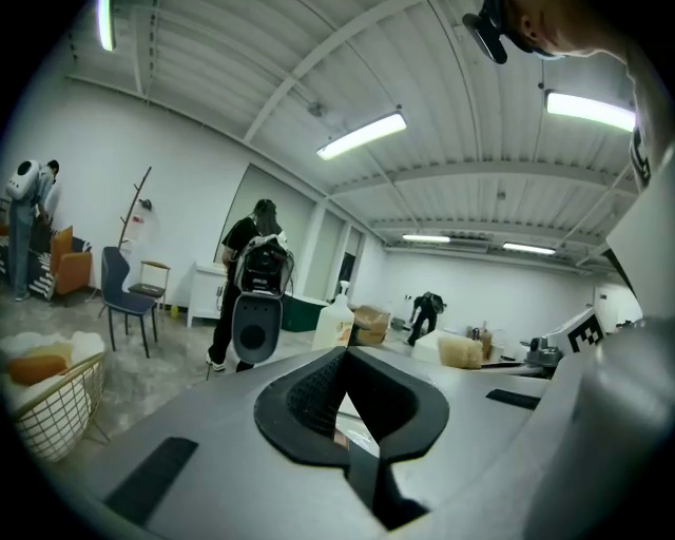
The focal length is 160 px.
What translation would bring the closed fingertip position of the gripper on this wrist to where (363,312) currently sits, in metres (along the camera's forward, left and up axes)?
(2.974, -0.401, -0.835)

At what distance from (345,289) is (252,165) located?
304.0 centimetres

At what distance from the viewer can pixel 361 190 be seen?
9.216 ft

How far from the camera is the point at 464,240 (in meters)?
3.48

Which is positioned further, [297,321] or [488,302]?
[488,302]

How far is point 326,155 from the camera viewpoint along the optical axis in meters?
1.85

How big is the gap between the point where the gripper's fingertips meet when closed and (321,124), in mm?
2526

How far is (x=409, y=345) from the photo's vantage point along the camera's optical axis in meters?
3.20

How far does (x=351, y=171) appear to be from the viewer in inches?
102.00

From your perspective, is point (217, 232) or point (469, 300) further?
point (469, 300)

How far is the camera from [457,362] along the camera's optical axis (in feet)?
0.50

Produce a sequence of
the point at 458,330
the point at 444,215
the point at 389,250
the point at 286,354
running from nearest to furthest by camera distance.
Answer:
the point at 286,354
the point at 444,215
the point at 458,330
the point at 389,250

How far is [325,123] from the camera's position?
166.6 cm

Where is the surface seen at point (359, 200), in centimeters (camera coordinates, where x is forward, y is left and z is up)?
(347.5, -37.4, 153.0)

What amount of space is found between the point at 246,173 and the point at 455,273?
541.3 centimetres

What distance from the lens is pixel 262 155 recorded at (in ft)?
7.63

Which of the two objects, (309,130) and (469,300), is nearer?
(309,130)

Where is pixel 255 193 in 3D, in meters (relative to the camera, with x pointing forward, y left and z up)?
(2.462, 1.526, 1.310)

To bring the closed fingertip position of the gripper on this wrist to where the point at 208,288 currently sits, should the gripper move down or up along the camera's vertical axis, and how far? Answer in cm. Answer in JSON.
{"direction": "down", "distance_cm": 20.3}

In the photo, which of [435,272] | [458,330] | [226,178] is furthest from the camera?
[435,272]

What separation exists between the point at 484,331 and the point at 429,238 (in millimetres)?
2782

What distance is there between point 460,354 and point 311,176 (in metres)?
3.44

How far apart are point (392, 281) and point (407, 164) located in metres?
3.69

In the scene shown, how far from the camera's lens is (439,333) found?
239.8 cm

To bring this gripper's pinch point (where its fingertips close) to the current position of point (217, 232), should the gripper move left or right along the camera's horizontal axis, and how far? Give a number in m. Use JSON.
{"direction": "left", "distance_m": 1.916}

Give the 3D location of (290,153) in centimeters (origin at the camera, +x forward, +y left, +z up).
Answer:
(235.2, 90.2, 198.5)

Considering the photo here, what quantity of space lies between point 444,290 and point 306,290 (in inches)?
147.65
